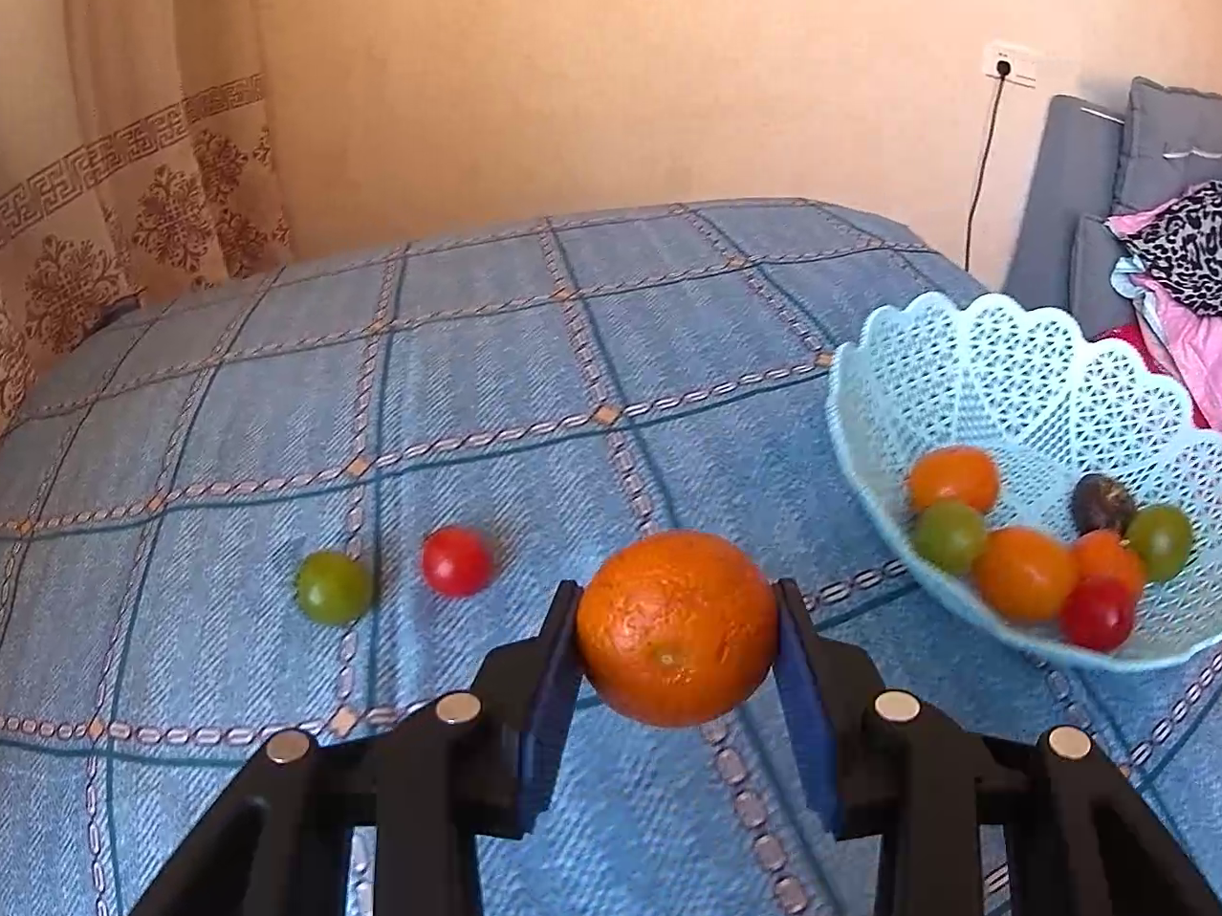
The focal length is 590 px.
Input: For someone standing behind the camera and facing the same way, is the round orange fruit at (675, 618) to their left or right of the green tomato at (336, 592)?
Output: right
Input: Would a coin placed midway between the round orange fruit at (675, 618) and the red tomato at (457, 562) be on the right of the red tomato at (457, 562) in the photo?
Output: yes
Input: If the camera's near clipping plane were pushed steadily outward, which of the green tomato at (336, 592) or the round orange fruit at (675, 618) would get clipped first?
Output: the round orange fruit
